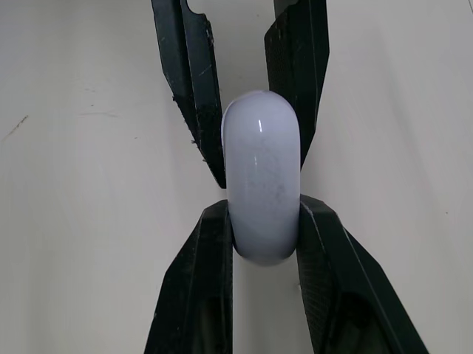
the white earbud at pixel 260,127 measured width - 0.8 in
the white earbud at pixel 260,127 camera range - 2.9 in
the white earbud at pixel 260,127 long side - 1.9 in
